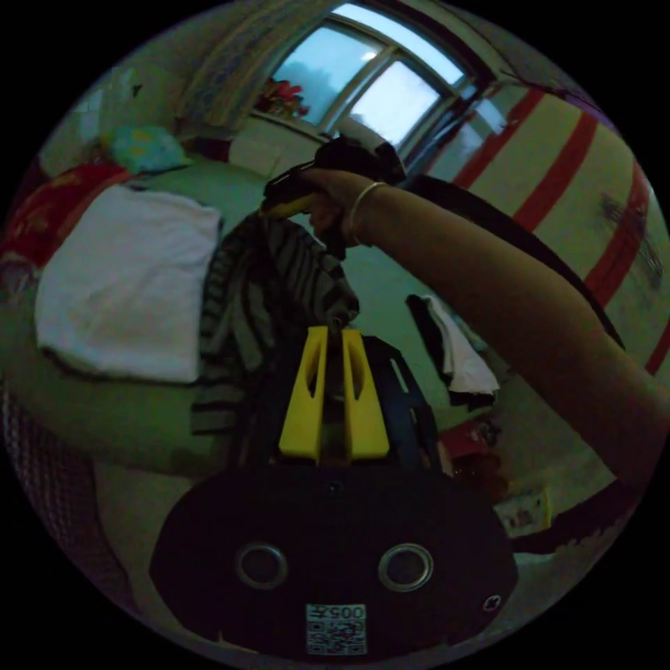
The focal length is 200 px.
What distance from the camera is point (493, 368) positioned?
1.489m

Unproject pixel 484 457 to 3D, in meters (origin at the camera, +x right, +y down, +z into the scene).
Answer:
(1.371, 1.089, 1.361)

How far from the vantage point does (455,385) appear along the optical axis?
767mm

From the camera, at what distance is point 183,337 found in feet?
1.021

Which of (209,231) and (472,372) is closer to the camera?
(209,231)

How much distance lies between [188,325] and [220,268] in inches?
7.77

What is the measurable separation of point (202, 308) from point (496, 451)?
231.5cm

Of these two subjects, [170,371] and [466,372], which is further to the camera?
[466,372]

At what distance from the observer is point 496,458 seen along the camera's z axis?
1.287 m

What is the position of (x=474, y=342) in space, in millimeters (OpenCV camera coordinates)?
(1024, 0, 1286)

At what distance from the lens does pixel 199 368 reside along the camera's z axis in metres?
0.324

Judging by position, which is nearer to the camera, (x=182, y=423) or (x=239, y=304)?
(x=182, y=423)

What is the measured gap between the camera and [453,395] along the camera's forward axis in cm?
76.7

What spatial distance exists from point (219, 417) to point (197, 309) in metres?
0.225

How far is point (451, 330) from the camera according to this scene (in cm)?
84.6

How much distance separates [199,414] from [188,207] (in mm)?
557

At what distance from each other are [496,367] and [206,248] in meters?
2.173

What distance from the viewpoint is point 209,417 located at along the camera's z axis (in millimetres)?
297

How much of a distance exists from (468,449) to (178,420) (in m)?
1.966

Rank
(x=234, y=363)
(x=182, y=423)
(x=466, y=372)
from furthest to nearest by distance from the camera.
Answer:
(x=466, y=372) → (x=234, y=363) → (x=182, y=423)

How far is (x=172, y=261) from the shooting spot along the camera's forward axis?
313mm

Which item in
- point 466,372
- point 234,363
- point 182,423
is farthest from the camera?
point 466,372

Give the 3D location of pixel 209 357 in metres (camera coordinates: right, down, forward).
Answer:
(-0.264, 0.031, 0.344)
